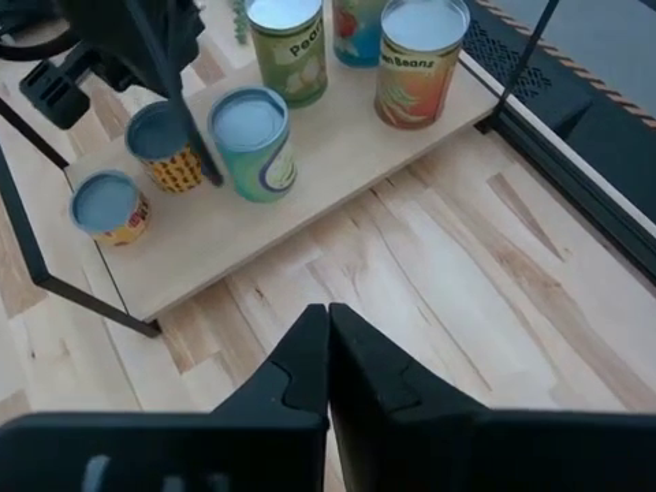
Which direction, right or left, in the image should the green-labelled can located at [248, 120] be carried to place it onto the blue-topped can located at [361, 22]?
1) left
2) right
2

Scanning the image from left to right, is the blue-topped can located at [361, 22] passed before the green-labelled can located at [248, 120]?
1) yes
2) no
2

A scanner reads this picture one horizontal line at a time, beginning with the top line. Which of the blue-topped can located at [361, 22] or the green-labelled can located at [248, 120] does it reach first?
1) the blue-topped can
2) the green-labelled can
1

